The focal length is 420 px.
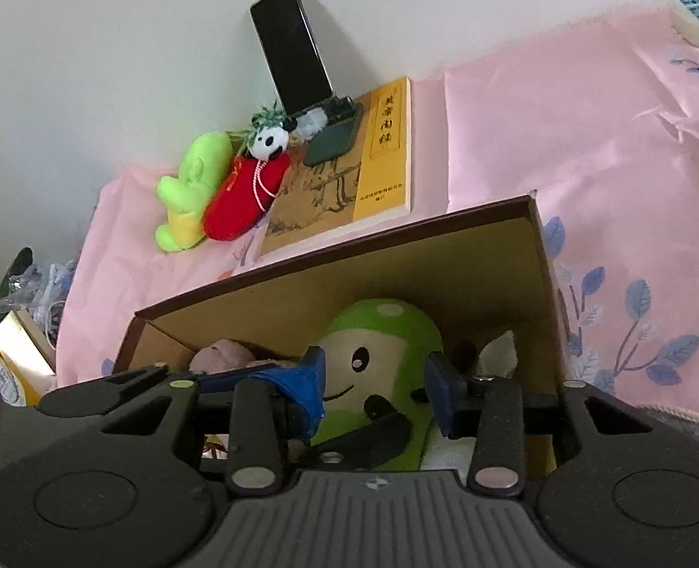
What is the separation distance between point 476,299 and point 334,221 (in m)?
0.200

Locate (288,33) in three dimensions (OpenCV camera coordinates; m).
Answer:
(-0.076, -0.291, 0.417)

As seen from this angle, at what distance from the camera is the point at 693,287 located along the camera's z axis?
187mm

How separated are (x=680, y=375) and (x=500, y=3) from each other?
43.6 cm

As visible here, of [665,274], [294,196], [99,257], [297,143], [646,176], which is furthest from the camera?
[99,257]

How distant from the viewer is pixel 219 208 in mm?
503

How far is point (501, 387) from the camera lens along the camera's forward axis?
0.097 metres

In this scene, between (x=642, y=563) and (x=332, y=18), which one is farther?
(x=332, y=18)

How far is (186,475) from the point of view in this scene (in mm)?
62

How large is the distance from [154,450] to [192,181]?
518mm

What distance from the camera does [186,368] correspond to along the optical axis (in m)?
0.346

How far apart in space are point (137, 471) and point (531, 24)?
1.775 feet

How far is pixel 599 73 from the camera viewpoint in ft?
1.036

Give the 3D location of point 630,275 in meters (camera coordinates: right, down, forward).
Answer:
(0.177, -0.003, 0.219)

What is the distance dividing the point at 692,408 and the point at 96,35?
774mm

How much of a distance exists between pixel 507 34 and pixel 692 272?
372 mm

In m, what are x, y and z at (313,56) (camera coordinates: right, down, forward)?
(-0.045, -0.258, 0.420)

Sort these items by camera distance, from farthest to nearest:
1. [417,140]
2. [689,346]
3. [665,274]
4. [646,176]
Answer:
[417,140] > [646,176] > [665,274] > [689,346]

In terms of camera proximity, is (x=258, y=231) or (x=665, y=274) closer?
(x=665, y=274)

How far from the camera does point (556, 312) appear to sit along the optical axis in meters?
0.135

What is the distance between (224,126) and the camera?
1.923 ft

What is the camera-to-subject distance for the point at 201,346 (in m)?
0.343

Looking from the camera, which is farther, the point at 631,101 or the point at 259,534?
the point at 631,101
